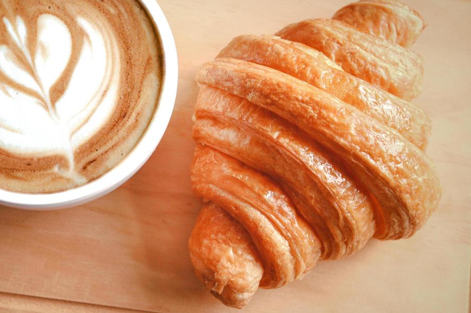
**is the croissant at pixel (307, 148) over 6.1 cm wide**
Yep

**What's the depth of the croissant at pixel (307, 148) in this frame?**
Roughly 28.0 cm

